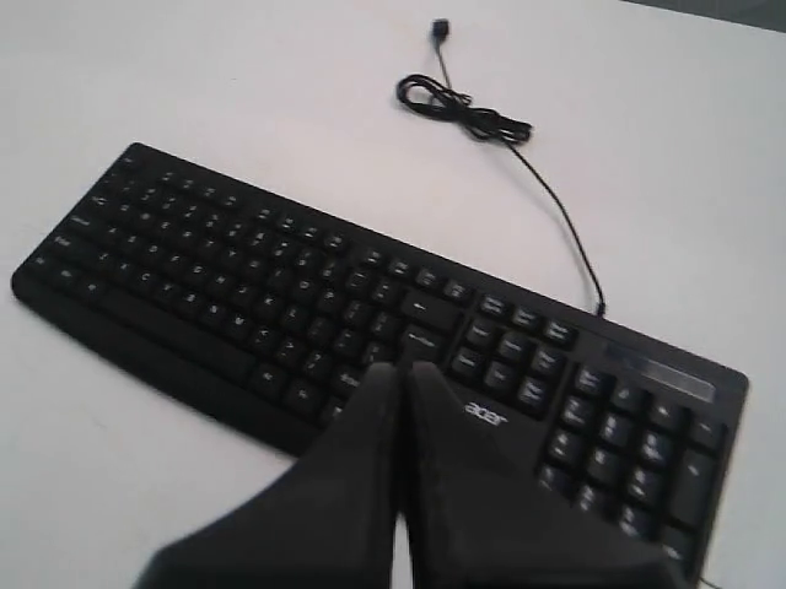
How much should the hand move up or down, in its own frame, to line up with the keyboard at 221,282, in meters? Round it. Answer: Move 0.07 meters down.
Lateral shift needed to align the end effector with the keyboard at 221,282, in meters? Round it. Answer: Roughly 0.11 meters left.
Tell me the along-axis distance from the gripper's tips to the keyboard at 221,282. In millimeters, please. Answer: Close to 257 millimeters.
